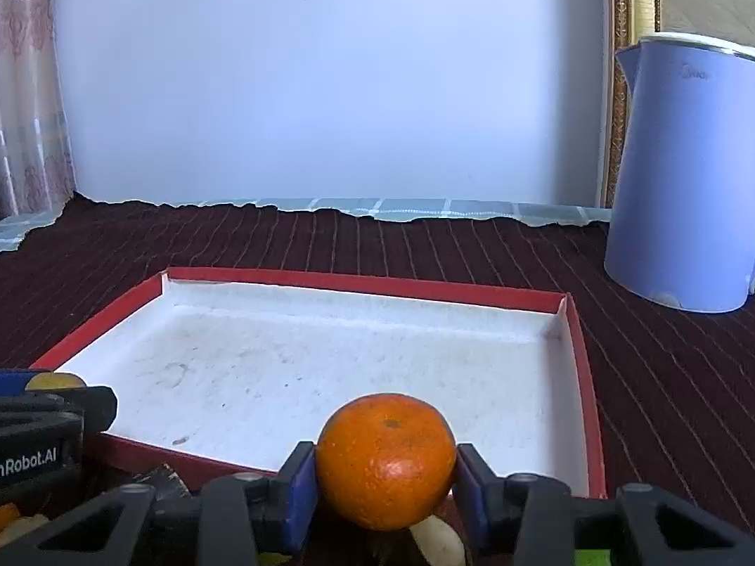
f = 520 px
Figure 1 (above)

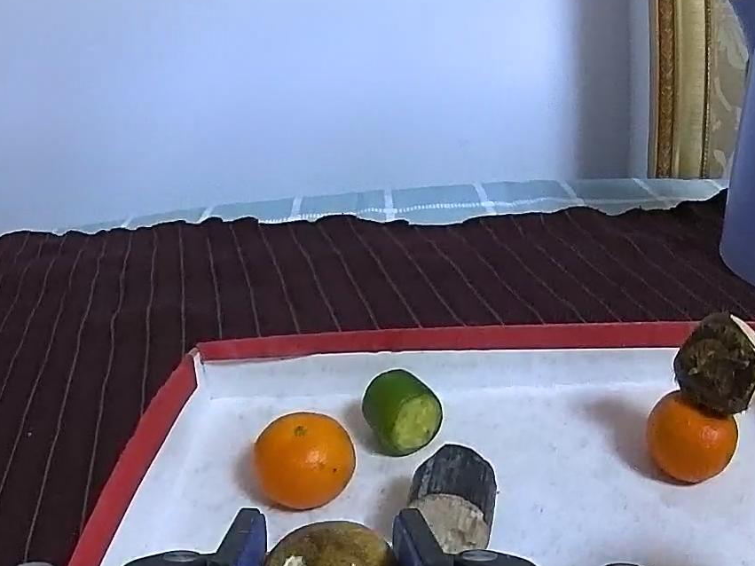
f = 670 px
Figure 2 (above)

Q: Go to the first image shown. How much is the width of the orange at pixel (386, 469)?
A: The true width of the orange at pixel (386, 469) is 1.4 inches.
